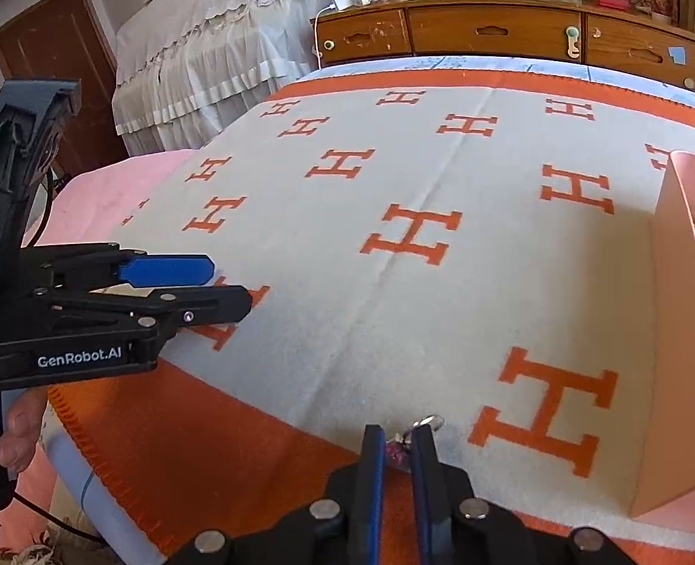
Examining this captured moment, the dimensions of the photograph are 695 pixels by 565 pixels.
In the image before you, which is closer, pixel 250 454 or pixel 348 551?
pixel 348 551

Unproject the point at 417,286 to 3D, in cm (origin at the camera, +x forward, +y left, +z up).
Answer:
(17.3, -3.2, -0.2)

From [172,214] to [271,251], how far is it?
15.9 centimetres

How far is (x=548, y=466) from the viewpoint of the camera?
0.329 ft

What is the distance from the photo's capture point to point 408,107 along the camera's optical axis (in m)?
0.340

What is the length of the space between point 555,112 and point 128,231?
426mm

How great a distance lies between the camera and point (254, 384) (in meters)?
0.161

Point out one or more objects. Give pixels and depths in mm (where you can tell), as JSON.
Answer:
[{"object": "small ring", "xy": [428, 421]}, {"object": "pink box", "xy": [675, 345], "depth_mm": 92}]

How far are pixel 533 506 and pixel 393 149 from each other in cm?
25.6

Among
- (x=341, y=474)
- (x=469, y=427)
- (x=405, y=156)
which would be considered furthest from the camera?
(x=405, y=156)

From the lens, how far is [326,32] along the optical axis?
3.421 ft

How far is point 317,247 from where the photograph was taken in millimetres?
215

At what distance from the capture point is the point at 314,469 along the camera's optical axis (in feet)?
0.410

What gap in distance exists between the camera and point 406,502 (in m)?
0.107

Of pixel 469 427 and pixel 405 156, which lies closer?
pixel 469 427

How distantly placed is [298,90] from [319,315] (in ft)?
1.465

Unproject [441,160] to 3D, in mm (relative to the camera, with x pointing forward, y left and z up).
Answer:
(250, -63, 88)

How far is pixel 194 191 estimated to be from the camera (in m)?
0.343
